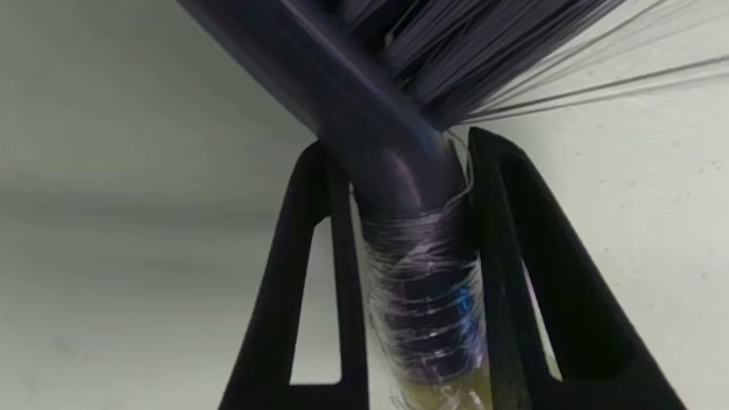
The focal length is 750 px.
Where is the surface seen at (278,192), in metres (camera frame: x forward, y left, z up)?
(0.136, 0.016, 0.002)

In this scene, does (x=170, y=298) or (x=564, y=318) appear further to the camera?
(x=170, y=298)

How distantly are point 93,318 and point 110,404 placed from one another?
0.73 inches

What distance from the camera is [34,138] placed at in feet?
0.422

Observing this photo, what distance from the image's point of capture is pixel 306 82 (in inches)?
5.04

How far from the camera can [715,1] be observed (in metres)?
0.132

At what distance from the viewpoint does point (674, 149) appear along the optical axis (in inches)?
5.51

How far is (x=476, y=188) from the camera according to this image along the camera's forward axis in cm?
13.7

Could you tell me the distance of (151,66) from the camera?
127 millimetres

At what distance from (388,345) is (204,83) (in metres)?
0.062

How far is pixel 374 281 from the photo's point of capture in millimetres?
144

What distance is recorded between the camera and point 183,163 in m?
0.132

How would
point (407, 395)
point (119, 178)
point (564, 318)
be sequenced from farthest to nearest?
point (407, 395) → point (119, 178) → point (564, 318)

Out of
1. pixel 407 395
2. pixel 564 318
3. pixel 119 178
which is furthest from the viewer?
pixel 407 395

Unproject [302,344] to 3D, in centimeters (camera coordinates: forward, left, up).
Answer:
(15.1, 1.3, -2.8)

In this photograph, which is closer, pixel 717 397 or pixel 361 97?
pixel 361 97

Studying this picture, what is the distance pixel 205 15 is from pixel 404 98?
3.7 cm

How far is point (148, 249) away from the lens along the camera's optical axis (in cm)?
13.7

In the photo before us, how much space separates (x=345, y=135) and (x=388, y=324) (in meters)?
0.038

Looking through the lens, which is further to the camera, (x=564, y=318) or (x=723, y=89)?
(x=723, y=89)

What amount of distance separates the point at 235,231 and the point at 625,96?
0.075 m

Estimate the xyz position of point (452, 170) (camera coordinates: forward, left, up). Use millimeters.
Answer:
(137, -16, 6)

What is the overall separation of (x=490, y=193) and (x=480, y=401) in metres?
0.045
